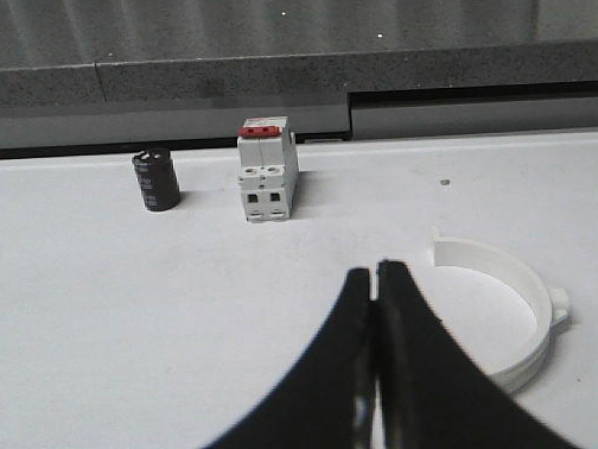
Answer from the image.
Prompt: Length of the small black cylinder at x=153, y=164, in millimetres?
Response: 52

Prompt: Say the depth of the small black cylinder at x=153, y=164. Use millimetres.
Response: 476

